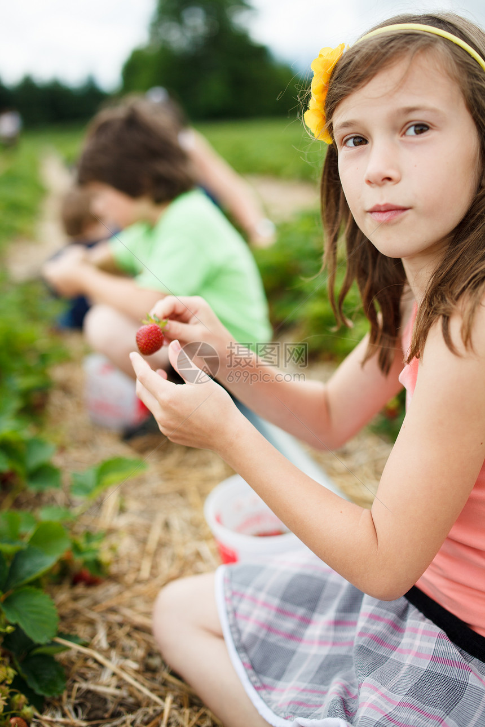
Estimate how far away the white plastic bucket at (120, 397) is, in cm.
194.0
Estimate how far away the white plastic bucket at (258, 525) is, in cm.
123.7
